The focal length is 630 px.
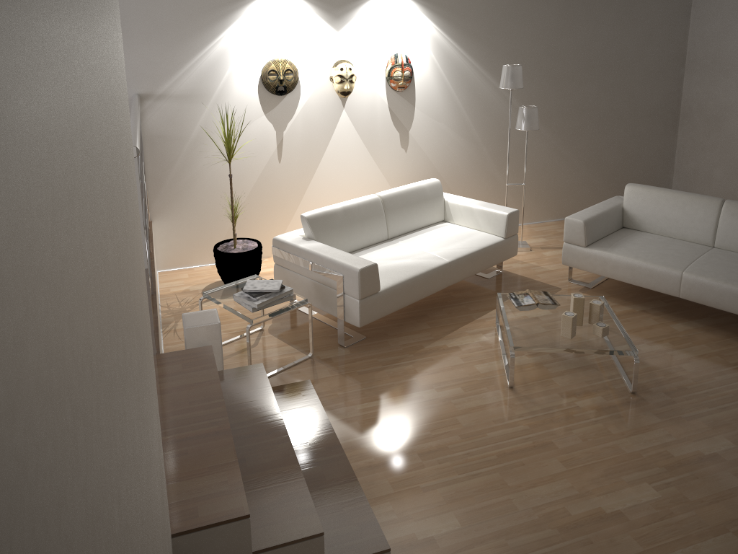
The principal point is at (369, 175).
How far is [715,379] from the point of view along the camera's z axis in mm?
3661

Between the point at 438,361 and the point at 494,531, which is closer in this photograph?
the point at 494,531

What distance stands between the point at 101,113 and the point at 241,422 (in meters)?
2.45

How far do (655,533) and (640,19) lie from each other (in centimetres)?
514

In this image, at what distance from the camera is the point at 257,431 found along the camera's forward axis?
2.75 m

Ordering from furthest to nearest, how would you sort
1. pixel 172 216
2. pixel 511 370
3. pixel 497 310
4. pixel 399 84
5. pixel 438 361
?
1. pixel 399 84
2. pixel 172 216
3. pixel 497 310
4. pixel 438 361
5. pixel 511 370

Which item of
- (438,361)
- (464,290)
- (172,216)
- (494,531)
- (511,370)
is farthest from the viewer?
(172,216)

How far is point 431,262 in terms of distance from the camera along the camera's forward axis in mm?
4433

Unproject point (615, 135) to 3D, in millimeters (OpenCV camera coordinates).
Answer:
(2588, -419, 6617)

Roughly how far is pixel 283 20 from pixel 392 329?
104 inches

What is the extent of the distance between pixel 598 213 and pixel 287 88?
106 inches

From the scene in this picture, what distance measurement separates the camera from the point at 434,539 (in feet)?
8.35

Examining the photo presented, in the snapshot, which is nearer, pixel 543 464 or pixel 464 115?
pixel 543 464

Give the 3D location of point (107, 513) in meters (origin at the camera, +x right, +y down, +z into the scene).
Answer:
(-0.17, 0.22, 0.41)

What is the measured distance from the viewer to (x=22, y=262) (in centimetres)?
23

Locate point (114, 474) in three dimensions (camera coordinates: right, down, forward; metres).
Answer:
(-0.19, 0.23, 0.48)

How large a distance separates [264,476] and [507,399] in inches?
60.9

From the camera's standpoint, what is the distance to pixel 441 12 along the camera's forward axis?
223 inches

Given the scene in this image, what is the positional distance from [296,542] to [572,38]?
5279 millimetres

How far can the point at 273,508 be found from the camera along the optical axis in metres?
2.31

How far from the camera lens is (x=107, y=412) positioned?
0.46m

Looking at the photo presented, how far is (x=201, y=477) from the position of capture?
2261 millimetres

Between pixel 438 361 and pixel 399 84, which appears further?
pixel 399 84
